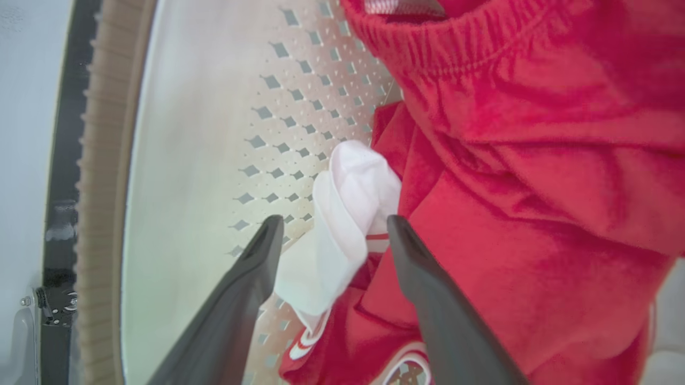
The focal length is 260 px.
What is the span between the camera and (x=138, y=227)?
0.297 feet

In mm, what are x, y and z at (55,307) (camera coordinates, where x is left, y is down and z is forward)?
(473, 199, 398)

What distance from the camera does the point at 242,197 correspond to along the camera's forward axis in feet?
0.397

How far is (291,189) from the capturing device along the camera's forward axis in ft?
0.469

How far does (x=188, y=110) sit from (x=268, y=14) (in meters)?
0.048

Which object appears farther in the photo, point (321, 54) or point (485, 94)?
point (321, 54)

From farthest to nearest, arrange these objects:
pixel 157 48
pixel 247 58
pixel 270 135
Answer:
pixel 270 135, pixel 247 58, pixel 157 48

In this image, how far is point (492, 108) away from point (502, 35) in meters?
0.025

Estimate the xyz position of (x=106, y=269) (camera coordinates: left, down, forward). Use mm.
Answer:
(81, 28, 86)

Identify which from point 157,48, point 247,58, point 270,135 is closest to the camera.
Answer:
point 157,48

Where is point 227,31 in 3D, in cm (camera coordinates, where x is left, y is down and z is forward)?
(4.1, -5.5, 9.0)

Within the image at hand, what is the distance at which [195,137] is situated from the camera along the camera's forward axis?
0.315 feet

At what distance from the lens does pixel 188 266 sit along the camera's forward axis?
10.7 cm

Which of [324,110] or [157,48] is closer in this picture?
[157,48]

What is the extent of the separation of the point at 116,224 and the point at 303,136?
8.6 cm

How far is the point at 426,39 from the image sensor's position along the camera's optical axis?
8.6 centimetres

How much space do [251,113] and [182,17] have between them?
0.040 meters

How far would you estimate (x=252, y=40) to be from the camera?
0.323 feet

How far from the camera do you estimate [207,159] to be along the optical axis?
0.102m

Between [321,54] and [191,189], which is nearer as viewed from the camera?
[191,189]

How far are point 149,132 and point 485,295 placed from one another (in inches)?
5.80

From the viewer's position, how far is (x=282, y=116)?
12.3cm

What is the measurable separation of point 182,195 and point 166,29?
57 millimetres
